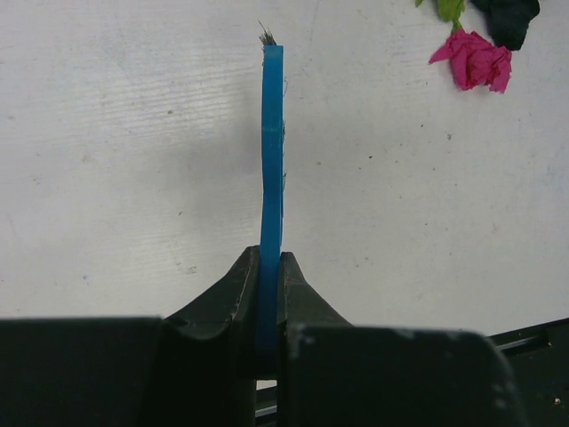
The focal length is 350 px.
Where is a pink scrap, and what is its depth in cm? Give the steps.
Position in the image: (478, 62)
Edges: (442, 47), (508, 81)
Span in the image = sqrt((508 - 442)^2 + (81 - 47)^2) = 74 px
Actual span ≈ 6.0 cm
Depth = focal length * actual span / span in the image = 350 * 6.0 / 74 = 28.4 cm
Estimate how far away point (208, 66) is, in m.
0.26
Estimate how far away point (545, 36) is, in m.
0.30
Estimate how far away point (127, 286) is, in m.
0.29
